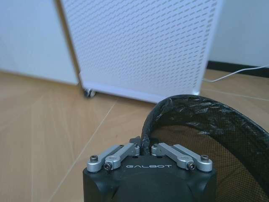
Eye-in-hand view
Input: How far are the spot at pixel 22,172 and the spot at pixel 220,72 from each other (cm)? Round it. Leave out the unit.
Output: 111
Input: How far are the spot at pixel 16,125 and the spot at pixel 263,66 from each other (cm)? Round it. Leave out the unit.
Output: 131
Input: How far are the spot at pixel 55,34 and the spot at pixel 231,27 from each other (cm)? Round it. Leave out the unit.
Output: 88
Input: Tell me if the spot at pixel 22,172 is farther away than the spot at pixel 263,66. Reply YES or NO.
Output: NO.
Input: For this image, determine the depth of the spot at pixel 220,72. Report lengths in cm. Round it. Leave out the unit.
Output: 102
